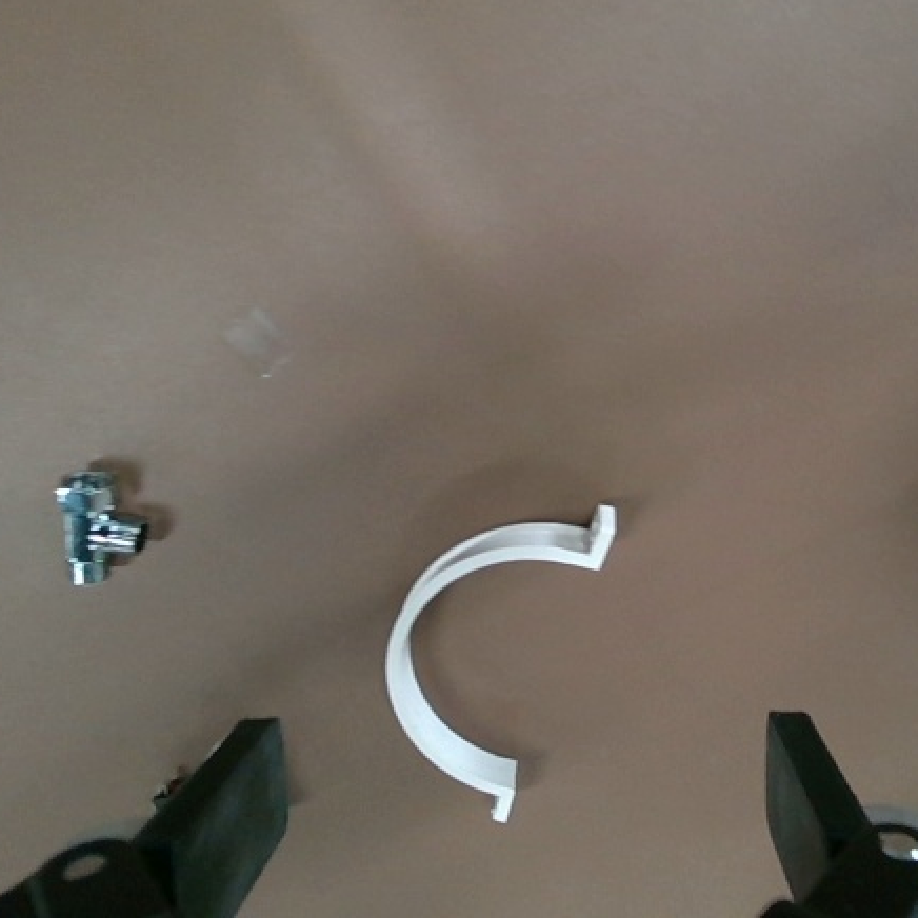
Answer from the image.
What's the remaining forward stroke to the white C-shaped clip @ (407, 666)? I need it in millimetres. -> 278
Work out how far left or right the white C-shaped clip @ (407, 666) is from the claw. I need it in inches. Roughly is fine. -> left: 3
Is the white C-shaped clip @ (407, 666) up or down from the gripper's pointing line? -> down
